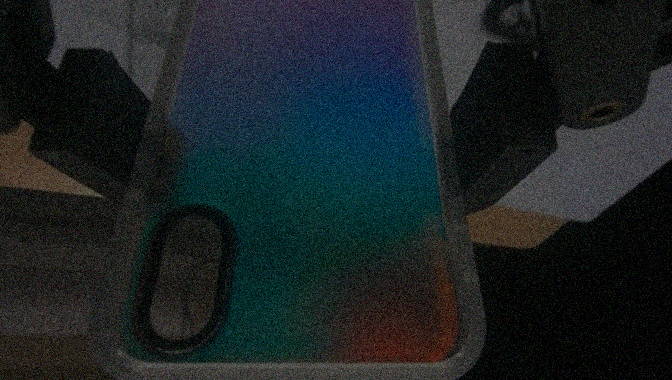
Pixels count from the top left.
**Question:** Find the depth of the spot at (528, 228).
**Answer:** 577mm.

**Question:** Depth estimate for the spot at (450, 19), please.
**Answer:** 279mm.

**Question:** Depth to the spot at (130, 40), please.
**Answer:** 237mm.

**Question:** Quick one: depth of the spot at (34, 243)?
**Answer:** 1291mm.

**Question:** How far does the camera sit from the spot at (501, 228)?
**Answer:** 564mm.

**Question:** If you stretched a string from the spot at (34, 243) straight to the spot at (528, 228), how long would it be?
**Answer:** 1635mm.

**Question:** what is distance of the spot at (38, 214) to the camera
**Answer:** 1212mm.

